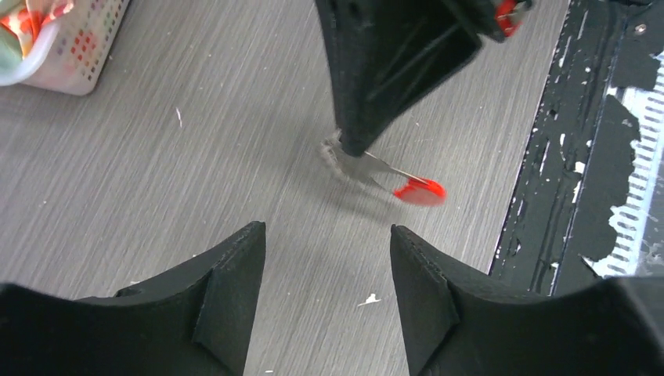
more distant: point (299, 23) or point (310, 340)	point (299, 23)
sensor-to-point (395, 319) distance	0.330 m
depth difference (point (375, 330) farther than point (416, 242))	0.211 m
point (464, 316) depth from viewpoint	0.066 m
point (293, 247) observed depth	0.350 m
3D distance between point (310, 340) and point (464, 316)	0.295 m
